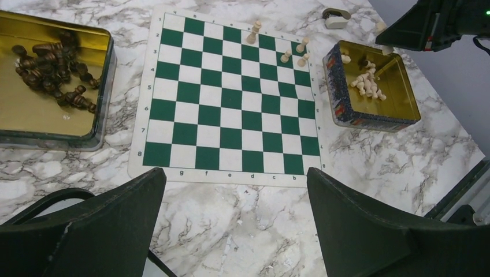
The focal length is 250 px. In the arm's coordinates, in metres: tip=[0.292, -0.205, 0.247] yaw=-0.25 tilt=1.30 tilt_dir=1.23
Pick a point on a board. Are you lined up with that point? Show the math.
Board: pixel (229, 124)
Going straight down, the gripper lands at: (190, 218)
Error right in the picture ≈ 0.052 m
Error up in the picture ≈ 0.154 m
Picture right, in the arm's axes = (cos(yaw), sin(yaw)) = (cos(-0.25), sin(-0.25)) = (0.969, -0.247)
Picture up, in the arm's axes = (-sin(yaw), cos(yaw)) = (0.247, 0.969)
Move = error right × picture right + error up × picture up = 0.052 × (0.969, -0.247) + 0.154 × (0.247, 0.969) = (0.088, 0.136) m
Goal = tip + move = (0.292, -0.205) + (0.088, 0.136) = (0.380, -0.069) m
Distance to move = √(0.088² + 0.136²) = 0.162 m
Lined up (within 0.02 m)? 0.162 ≥ 0.02, so no
